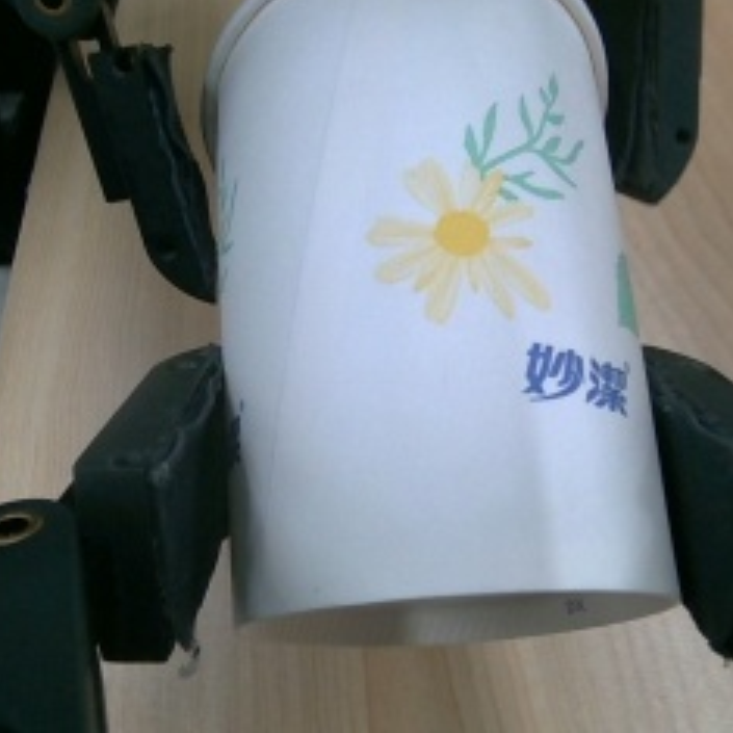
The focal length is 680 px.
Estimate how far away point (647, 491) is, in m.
0.073
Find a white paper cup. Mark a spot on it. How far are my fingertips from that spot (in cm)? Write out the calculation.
Where the fingertips would meet: pixel (423, 397), depth ≈ 11.2 cm
White paper cup: pixel (450, 503), depth ≈ 6.5 cm
Forward = object depth − fingertip depth = 6.5 − 11.2 = -4.7 cm
Right of the fingertips ≈ -0.1 cm
Down from the fingertips ≈ 0.7 cm
Straight-line distance = √(forward² + right² + down²) = √((-4.7)² + (-0.1)² + 0.7²) = 4.8 cm
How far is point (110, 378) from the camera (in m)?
0.221
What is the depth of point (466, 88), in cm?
7.6
